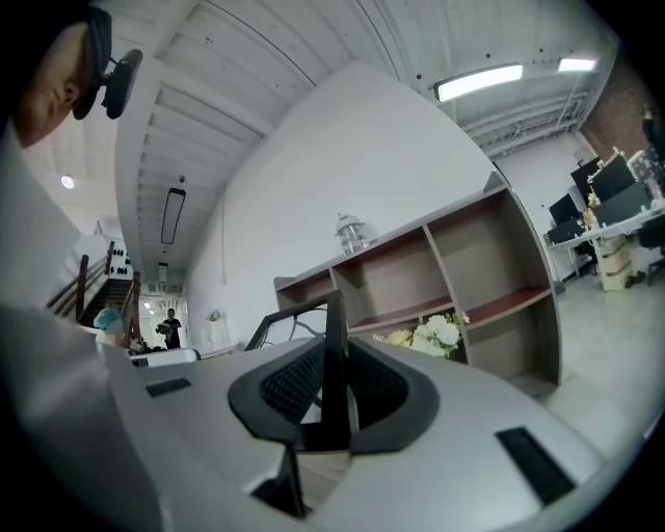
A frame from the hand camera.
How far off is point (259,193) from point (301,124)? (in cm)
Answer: Approximately 64.1 centimeters.
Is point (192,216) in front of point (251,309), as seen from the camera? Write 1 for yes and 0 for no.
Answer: 0
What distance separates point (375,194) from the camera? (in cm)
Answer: Approximately 59.4 centimeters.
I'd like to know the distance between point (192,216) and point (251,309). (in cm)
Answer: Approximately 218.4 centimeters.
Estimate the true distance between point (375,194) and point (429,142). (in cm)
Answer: Approximately 31.7 centimeters.
